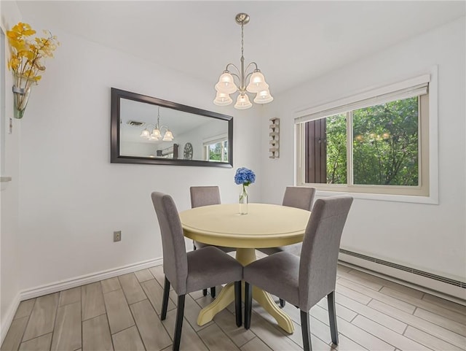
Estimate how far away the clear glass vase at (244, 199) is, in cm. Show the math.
Opposite edges: (244, 185), (243, 214)
Physical size ≈ 25.4 cm
Size in pixels = √((244 − 243)² + (214 − 185)²) = 29 px
Focal length ≈ 210 px
Depth = focal length × physical size / size in pixels = 210 × 25.4 / 29 = 183.9 cm
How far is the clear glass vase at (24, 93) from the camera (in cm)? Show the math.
Opposite edges: (27, 77), (14, 117)
Physical size ≈ 32.5 cm
Size in pixels = √((27 − 14)² + (117 − 77)²) = 42 px
Depth = focal length × physical size / size in pixels = 210 × 32.5 / 42 = 162.5 cm
